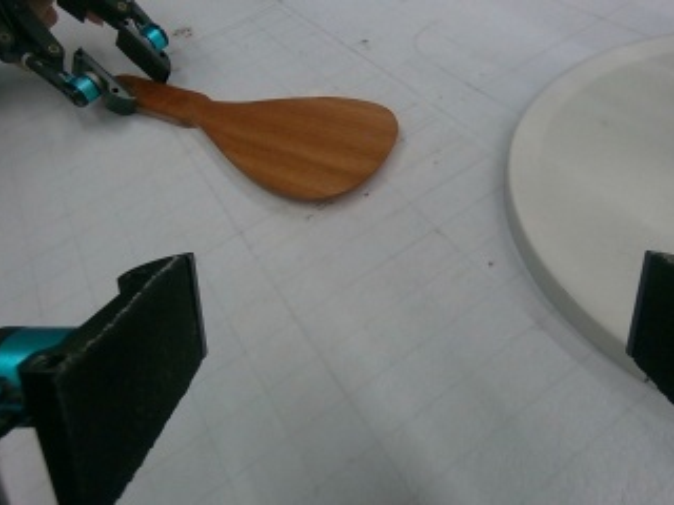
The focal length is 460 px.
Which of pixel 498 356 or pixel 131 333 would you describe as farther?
pixel 498 356

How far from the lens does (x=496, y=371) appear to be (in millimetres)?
155

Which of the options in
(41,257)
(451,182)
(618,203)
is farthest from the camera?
(41,257)

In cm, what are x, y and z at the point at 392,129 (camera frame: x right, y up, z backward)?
(3.0, 6.4, -23.7)

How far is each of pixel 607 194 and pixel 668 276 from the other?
0.113 meters

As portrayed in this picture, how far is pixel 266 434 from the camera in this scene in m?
0.161

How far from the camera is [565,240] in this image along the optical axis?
16.8cm

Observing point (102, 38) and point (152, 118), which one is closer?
point (152, 118)

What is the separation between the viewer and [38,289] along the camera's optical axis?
0.749ft

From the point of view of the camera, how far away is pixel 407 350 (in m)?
0.167

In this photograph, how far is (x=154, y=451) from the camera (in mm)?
166

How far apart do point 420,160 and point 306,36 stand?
0.159 meters

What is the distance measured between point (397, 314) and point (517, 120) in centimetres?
12.5

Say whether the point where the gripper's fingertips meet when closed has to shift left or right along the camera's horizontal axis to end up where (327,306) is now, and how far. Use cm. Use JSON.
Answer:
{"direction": "left", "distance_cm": 2.0}

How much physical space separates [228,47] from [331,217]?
0.648ft

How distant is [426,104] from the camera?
0.251 m

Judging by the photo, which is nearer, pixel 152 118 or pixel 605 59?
pixel 605 59

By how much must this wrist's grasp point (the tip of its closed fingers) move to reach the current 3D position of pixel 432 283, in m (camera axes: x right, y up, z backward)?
(0.022, -0.006, -0.070)

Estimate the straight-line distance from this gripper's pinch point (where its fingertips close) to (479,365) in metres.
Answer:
0.066

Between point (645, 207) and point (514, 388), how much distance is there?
0.291 feet

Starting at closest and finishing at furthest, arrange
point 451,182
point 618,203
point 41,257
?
point 618,203
point 451,182
point 41,257

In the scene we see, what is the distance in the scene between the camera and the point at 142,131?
0.293 m

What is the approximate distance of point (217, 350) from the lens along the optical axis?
7.30 inches

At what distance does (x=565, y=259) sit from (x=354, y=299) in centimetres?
8.1

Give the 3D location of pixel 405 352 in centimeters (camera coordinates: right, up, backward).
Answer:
(2.5, -3.7, -16.7)

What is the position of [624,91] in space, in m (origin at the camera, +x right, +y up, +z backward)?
(0.138, 0.077, -0.209)

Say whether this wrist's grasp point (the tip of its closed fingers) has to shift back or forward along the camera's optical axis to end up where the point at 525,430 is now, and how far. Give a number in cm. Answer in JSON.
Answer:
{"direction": "forward", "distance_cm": 3.0}
